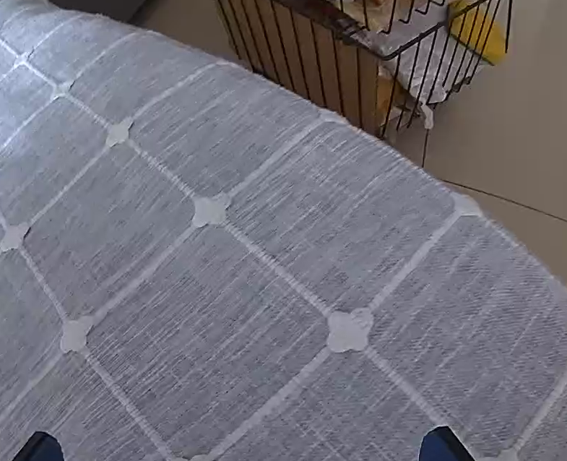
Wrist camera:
(1) How long would a straight line from pixel column 4, row 34 to pixel column 58, row 230 be, in centimetres? Number only.
Solution: 22.4
(2) Find how much deeper pixel column 58, row 230 is than pixel column 137, row 333 in this image. Answer in centimetres. Number only.
Solution: 3.0
(3) Measure the straight-line distance from pixel column 268, row 174 to pixel column 534, row 338. Answer in centimetres. Number only.
Solution: 12.1
(4) Checking: how far is pixel column 4, row 34 from my camera right now, in centimetres? Number only.
Solution: 28.3
(5) Please determine how far apart pixel column 112, row 131 and pixel column 137, row 333 are. Answer in centimetres. Number only.
Solution: 10.7
